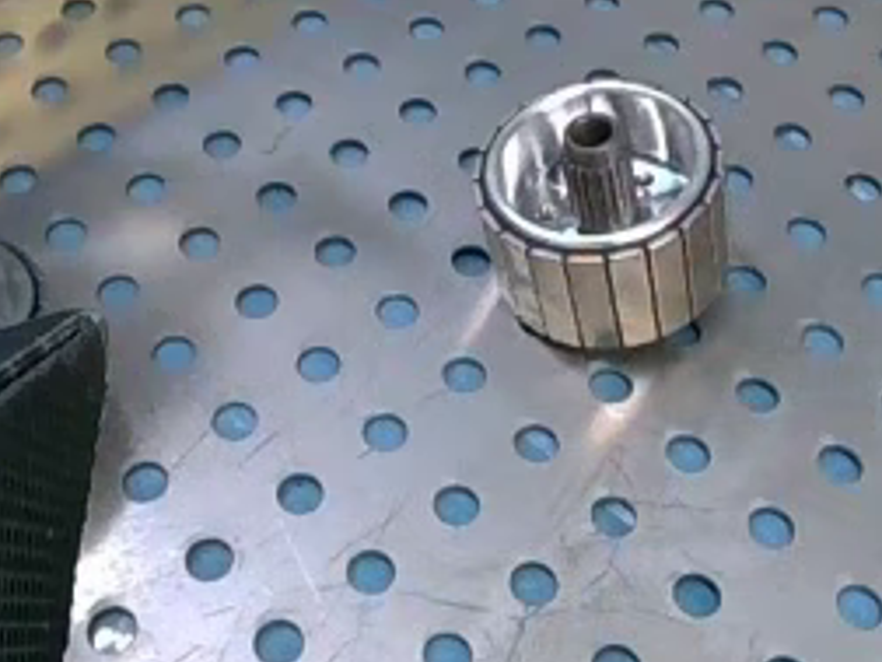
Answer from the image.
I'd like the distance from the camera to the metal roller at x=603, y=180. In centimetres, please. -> 19.1 centimetres.
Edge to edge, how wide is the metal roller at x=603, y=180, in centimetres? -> 3.3 centimetres.
